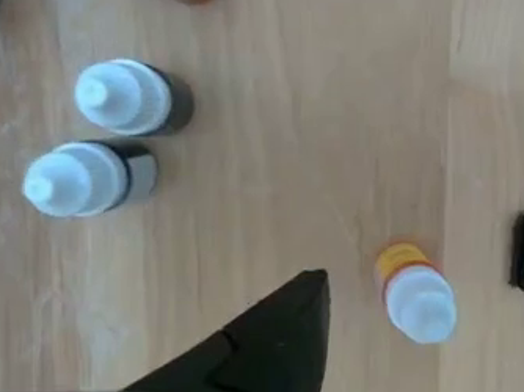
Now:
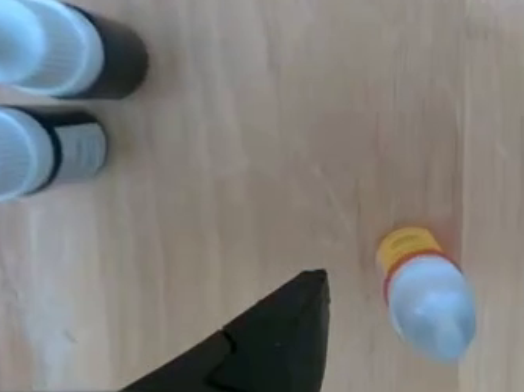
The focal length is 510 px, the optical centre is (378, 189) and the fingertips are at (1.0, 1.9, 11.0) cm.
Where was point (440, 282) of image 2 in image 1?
[426, 285]
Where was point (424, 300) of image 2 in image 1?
[415, 304]
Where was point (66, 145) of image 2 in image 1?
[135, 172]
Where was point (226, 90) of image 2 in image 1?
[256, 129]
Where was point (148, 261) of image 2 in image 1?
[185, 266]
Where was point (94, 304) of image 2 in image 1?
[137, 303]
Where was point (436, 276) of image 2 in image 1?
[424, 280]
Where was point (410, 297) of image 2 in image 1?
[403, 301]
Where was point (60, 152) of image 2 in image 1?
[131, 178]
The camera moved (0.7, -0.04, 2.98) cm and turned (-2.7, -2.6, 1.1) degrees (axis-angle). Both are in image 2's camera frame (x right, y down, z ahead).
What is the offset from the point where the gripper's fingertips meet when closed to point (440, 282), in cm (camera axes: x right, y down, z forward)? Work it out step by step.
Same point in image 1: (426, 285)
Lens distortion: small
Without the rotation = (426, 285) rotated by (2.7, 2.6, -1.1) degrees = (451, 260)
Parallax in y = 260 - 282 = -22 px
Pixels from centre = 260 - 189 = 71 px
Depth = (focal length * move down - pixels from centre * move ahead) / parallax = (510 * (-0.04) - 71 * 2.98) / (-22) = (-20.4 - 211.58) / (-22) = -231.98 / (-22) = 10.5 cm
Right of the camera = (x - centre x) * depth / focal length = (440 - 378) * 10.5 / 510 = 1.3 cm
Down from the camera = (y - centre y) * depth / focal length = (282 - 189) * 10.5 / 510 = 1.9 cm
Offset = (right, down, depth) - fingertips = (1.3, 1.9, 10.5) - (1.0, 1.9, 11.0) = (0.3, 0.0, -0.5) cm
Between the fingers? yes
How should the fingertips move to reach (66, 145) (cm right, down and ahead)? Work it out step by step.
Same point in image 1: (135, 172)
Lens distortion: small
Without the rotation = (135, 172) rotated by (2.7, 2.6, -1.1) degrees = (162, 153)
Parallax in x = 162 - 66 = 96 px
Pixels from centre = 162 - 378 = -216 px
Depth = (focal length * move right - pixels from centre * move ahead) / parallax = (510 * 0.7 - (-216) * 2.98) / 96 = (357 - (-643.68)) / 96 = 1000.68 / 96 = 10.4 cm
Right of the camera = (x - centre x) * depth / focal length = (66 - 378) * 10.4 / 510 = -6.4 cm
Down from the camera = (y - centre y) * depth / focal length = (145 - 189) * 10.4 / 510 = -0.9 cm
Offset = (right, down, depth) - fingertips = (-6.4, -0.9, 10.4) - (1.0, 1.9, 11.0) = (-7.4, -2.8, -0.6) cm
Between the fingers? no
